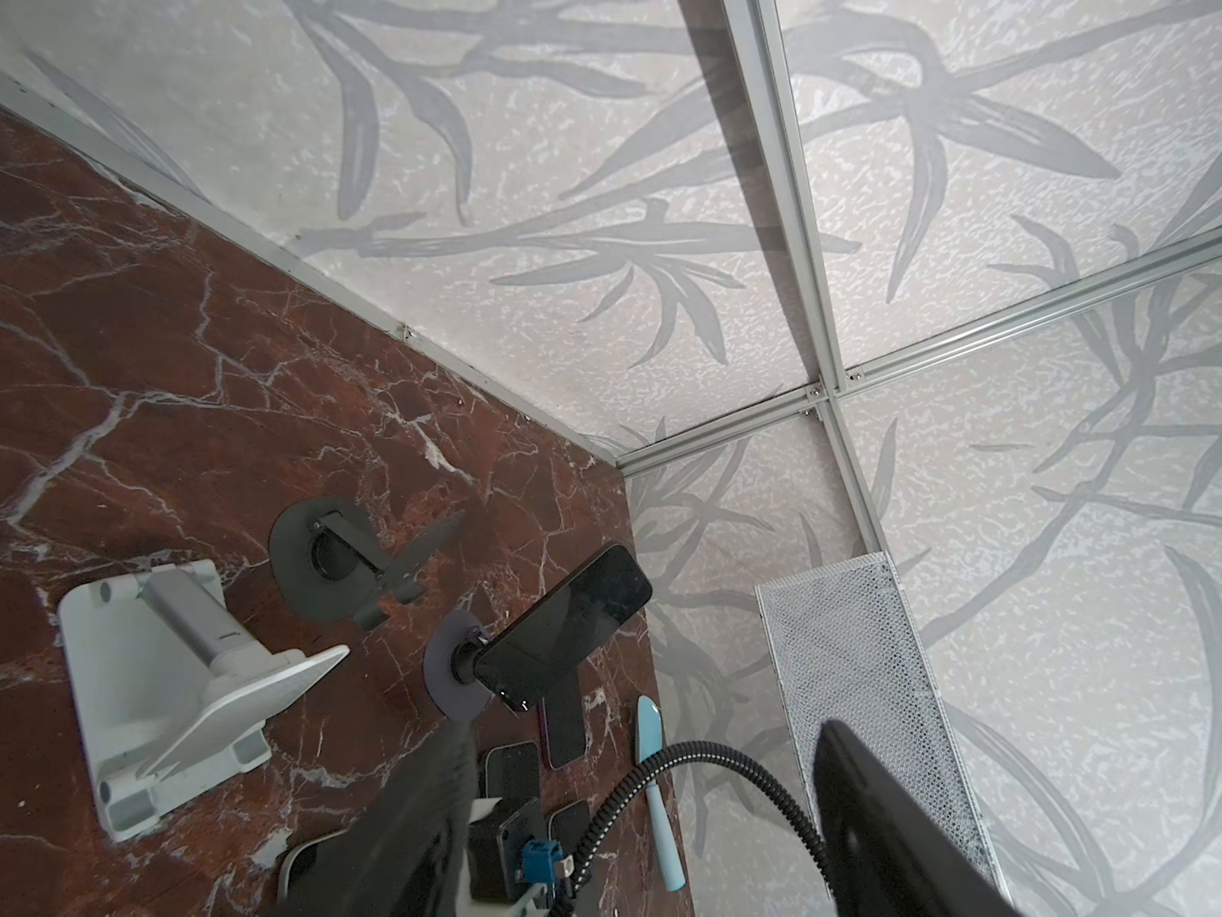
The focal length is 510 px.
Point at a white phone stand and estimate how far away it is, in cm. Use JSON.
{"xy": [177, 679], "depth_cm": 26.4}
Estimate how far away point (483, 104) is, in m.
0.371
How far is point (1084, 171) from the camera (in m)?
0.537
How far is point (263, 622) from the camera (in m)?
0.317
